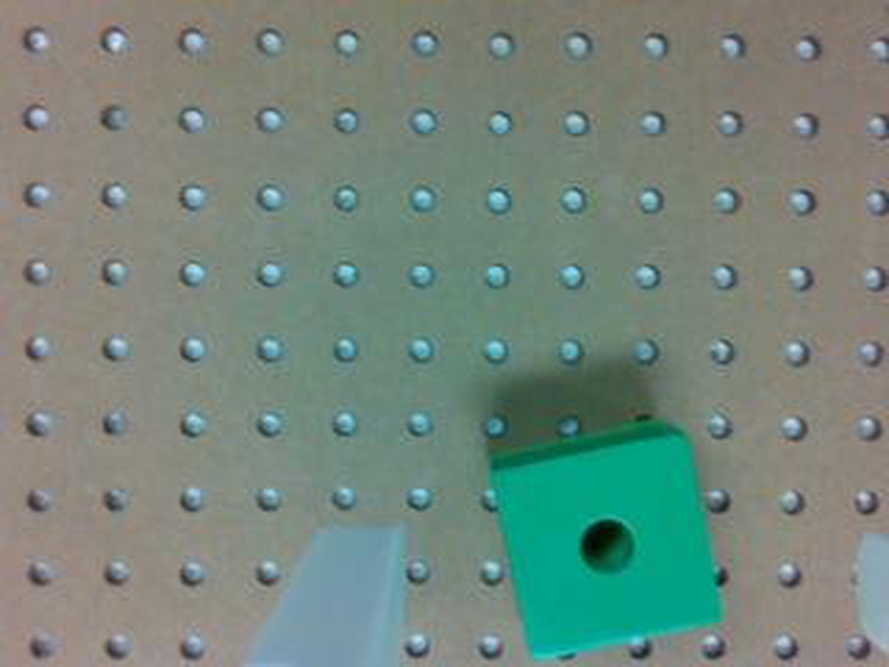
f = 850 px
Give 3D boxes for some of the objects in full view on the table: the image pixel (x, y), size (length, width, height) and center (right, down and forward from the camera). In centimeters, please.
1. green block with hole: [604, 534], [6.1, 5.9, 3.3], [4.9, 6.3, 27.3] cm

